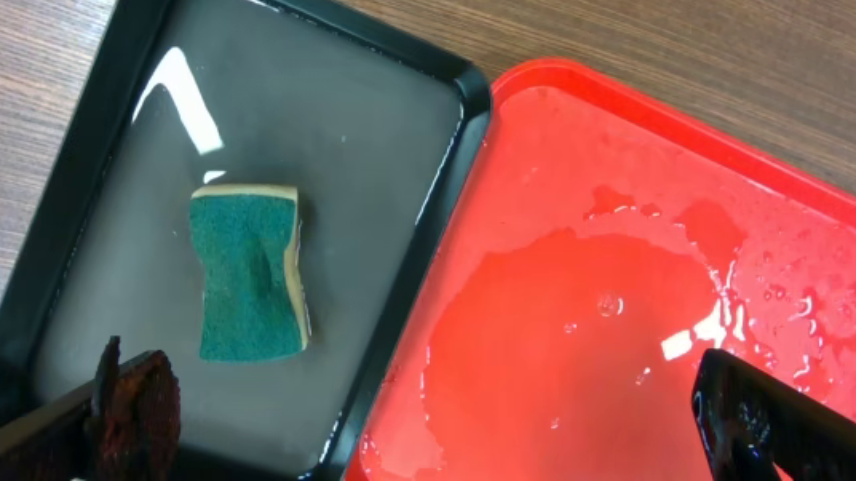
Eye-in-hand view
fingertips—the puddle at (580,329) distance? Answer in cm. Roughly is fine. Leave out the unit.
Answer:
26
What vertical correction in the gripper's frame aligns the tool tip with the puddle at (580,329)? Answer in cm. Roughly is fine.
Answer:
down: 15
